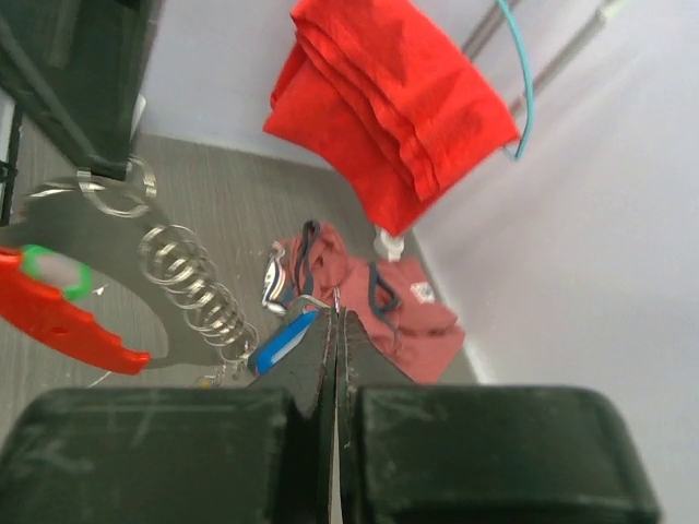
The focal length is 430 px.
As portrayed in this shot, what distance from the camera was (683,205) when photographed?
1.826 ft

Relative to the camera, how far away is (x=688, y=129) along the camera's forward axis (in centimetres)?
55.6

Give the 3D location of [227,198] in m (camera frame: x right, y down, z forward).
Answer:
(-0.198, -0.118, 0.734)

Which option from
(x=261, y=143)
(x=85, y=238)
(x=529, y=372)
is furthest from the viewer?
(x=261, y=143)

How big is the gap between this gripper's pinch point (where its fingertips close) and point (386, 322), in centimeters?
54.8

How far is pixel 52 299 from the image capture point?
6.84 inches

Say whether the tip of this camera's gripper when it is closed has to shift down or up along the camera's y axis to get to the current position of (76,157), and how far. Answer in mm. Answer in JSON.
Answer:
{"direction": "up", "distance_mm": 52}

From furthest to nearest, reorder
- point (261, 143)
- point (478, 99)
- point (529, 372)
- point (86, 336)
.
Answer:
point (261, 143), point (529, 372), point (478, 99), point (86, 336)

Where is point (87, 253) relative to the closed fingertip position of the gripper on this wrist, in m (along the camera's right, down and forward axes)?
(-0.092, -0.023, 0.007)

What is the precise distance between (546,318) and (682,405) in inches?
8.17

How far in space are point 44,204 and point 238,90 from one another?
71.6cm

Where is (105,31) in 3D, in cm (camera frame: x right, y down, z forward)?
(-8.2, -8.1, 14.5)

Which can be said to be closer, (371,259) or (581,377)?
(581,377)

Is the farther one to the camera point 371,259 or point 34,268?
point 371,259

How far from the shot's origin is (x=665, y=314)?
0.565 metres

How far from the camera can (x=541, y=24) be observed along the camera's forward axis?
731 mm

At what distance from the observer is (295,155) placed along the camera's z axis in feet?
2.903

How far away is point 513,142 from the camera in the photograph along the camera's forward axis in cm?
53.4

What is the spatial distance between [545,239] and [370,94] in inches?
14.87

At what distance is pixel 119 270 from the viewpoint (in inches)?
6.50

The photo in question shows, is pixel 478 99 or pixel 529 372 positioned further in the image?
pixel 529 372

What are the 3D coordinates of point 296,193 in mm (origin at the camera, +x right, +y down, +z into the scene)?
(-91, -141, 829)

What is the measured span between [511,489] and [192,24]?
786 mm

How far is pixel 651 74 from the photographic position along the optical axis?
1.951 ft

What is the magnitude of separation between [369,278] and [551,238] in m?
0.306

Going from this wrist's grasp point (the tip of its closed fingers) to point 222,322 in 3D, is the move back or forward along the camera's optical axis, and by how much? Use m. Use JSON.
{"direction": "forward", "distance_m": 0.061}

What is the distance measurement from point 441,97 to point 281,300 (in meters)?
0.354
